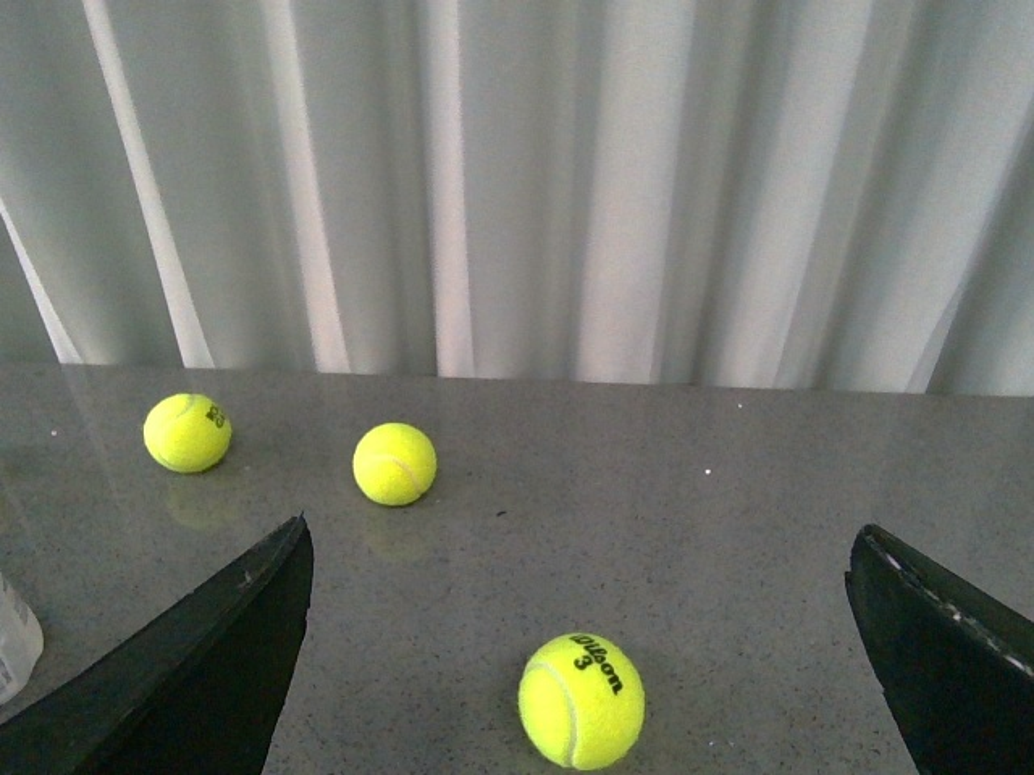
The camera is 0.348 meters above the tabletop.
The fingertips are 0.278 meters off the tabletop.
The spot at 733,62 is 0.324 meters above the tabletop.
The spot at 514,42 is 0.336 meters above the tabletop.
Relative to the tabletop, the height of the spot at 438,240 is 0.156 meters.
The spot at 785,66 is 0.322 meters above the tabletop.
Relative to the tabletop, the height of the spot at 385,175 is 0.215 meters.
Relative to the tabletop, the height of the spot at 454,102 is 0.287 meters.
